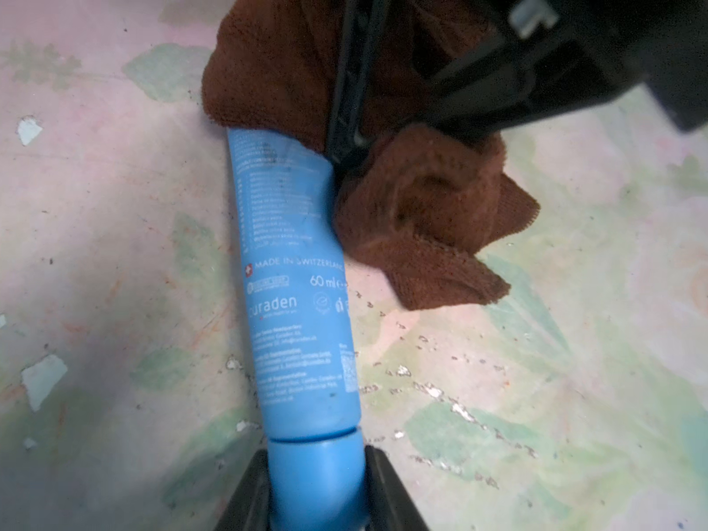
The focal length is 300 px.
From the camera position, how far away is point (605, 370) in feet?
0.408

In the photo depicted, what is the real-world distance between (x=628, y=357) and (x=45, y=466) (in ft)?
0.686

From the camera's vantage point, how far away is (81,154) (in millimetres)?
108

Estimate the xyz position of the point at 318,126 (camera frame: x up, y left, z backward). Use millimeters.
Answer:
(41, 12, -94)

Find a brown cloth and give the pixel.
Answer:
[430,215]

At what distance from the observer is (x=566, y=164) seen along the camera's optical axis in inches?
5.82

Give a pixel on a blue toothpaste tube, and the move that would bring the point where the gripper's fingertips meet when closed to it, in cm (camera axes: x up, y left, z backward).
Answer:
(298, 284), offset (4.9, 0.6, 0.6)

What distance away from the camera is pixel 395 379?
0.352ft

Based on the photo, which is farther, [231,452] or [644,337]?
[644,337]

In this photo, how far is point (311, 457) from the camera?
0.073 meters

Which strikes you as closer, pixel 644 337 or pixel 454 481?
pixel 454 481

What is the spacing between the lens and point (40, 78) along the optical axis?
0.370ft

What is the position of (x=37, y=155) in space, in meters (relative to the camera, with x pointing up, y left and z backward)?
(0.041, 0.124, -0.104)

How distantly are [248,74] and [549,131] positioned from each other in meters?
0.136

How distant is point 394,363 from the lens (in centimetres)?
10.9

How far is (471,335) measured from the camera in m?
0.118

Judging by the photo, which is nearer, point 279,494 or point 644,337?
point 279,494

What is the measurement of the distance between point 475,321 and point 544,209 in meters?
0.058

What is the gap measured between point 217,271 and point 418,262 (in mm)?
72
